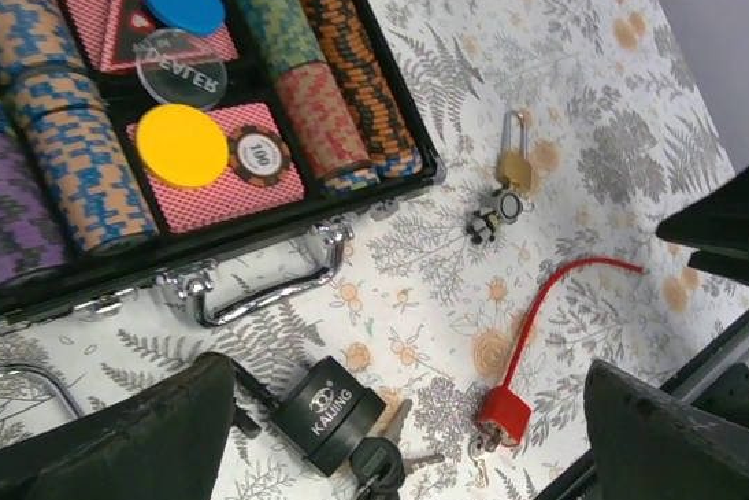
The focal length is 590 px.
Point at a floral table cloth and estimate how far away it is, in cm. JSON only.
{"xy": [538, 37], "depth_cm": 58.0}
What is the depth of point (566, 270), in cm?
51.6
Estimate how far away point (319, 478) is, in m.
0.356
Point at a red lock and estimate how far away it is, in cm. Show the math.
Position in the image: (503, 417)
Edge pixels: (491, 443), (515, 395)
Size in the image = sqrt((515 - 491)^2 + (443 - 395)^2) = 54 px
True size: about 3.8 cm
Distance = focal length * true size / size in the image = 590 * 3.8 / 54 = 41.5 cm
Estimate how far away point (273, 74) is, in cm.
36.9
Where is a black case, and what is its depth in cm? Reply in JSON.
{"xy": [167, 263], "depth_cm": 30.3}
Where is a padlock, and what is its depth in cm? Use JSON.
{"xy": [515, 170], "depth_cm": 50.1}
